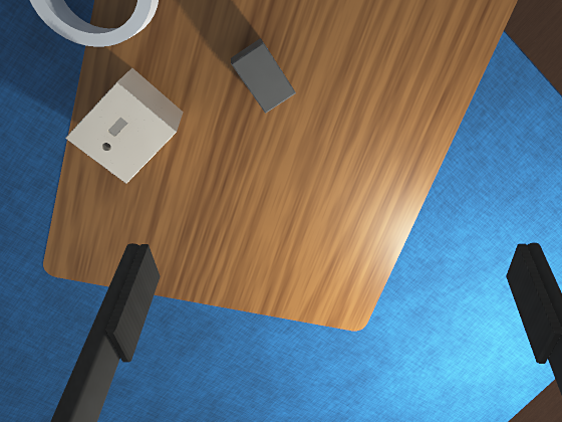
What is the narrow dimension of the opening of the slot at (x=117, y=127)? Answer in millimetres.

8

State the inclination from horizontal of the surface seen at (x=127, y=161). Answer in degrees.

0

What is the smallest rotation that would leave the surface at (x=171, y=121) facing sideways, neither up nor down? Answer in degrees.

1

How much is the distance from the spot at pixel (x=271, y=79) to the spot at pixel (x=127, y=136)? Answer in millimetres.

140

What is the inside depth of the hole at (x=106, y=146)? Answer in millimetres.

9

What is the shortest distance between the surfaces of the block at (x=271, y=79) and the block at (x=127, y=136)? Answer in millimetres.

72

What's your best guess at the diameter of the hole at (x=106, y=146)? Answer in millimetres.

7

